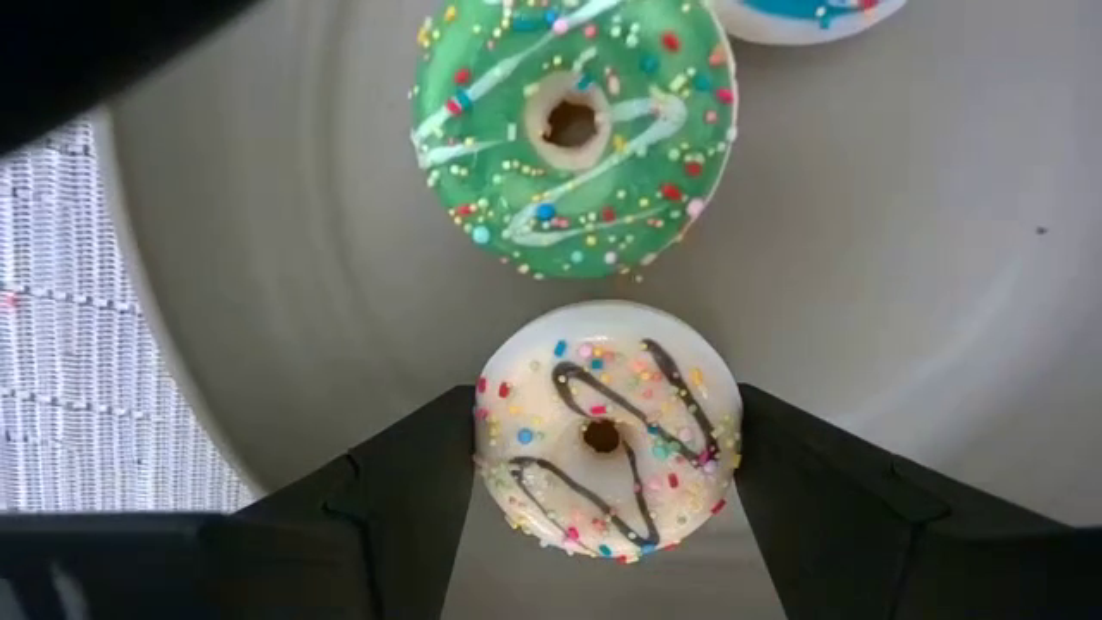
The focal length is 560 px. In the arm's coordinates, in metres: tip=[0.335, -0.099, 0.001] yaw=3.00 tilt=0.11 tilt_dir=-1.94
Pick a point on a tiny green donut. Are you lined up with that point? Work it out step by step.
Tiny green donut: at (569, 128)
Going straight down, the gripper lands at: (606, 411)
Gap right in the picture ≈ -0.007 m
Gap up in the picture ≈ 0.052 m
Picture right, in the arm's axes = (cos(yaw), sin(yaw)) = (cos(3.00), sin(3.00)) = (-0.990, 0.141)
Picture up, in the arm's axes = (-sin(yaw), cos(yaw)) = (-0.141, -0.990)
Move = gap right * picture right + gap up * picture up = -0.007 * (-0.990, 0.141) + 0.052 * (-0.141, -0.990) = (0.000, -0.052) m
New position = tip + move = (0.335, -0.099) + (0.000, -0.052) = (0.335, -0.151) m
Distance to move = sqrt(0.000^2 + (-0.052)^2) = 0.052 m
Lined up (within 0.02 m)? 0.052 >= 0.02, so no
